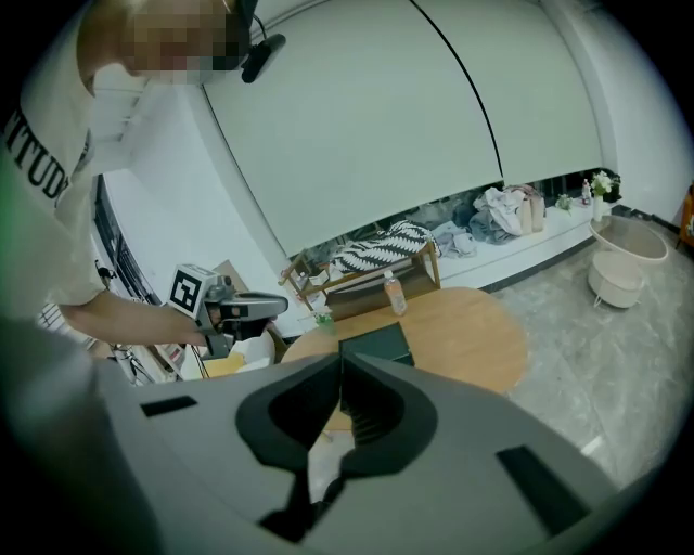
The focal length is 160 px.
[request] Need to know if pixel (460,224) is further from the camera than pixel (446,346). Write 1 for yes and 0 for no.
[reply] 1
[request] Need to know if pixel (436,134) is further from the camera than pixel (486,261). Write 1 for yes and 0 for no.
[reply] 0
[request] Need to know if pixel (464,272) is further from the camera than pixel (395,308). Write 1 for yes and 0 for no.
[reply] 1
[request] how far away is pixel (446,346) from pixel (436,134)
(in centimetres) Leave out the unit.
[reply] 117.2
[request] Pixel (325,171) closer than 200 cm to the lens? Write 1 for yes and 0 for no.
[reply] 1
[request] Say how far pixel (325,171) is from pixel (460,224). (in centimetres) Leave out the unit.
[reply] 115.2
